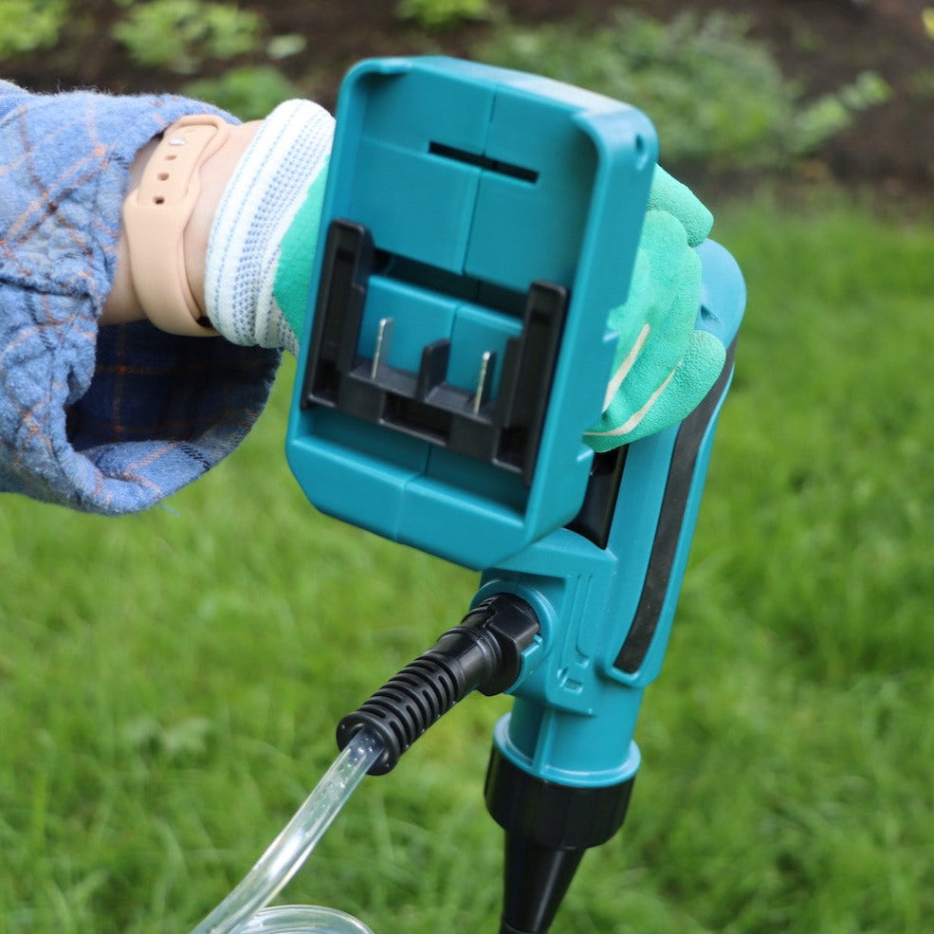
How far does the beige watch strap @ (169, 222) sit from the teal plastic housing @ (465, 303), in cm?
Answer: That's roughly 10.1 centimetres.
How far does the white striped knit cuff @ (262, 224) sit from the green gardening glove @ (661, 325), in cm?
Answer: That's roughly 11.0 centimetres.
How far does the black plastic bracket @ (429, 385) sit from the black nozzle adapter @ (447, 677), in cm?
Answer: That's roughly 9.1 centimetres.
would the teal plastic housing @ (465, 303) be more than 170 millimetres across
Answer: nope
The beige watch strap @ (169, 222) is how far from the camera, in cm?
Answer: I'd say 52.5 centimetres.
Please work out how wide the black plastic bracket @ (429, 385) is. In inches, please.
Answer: Approximately 2.4 inches.
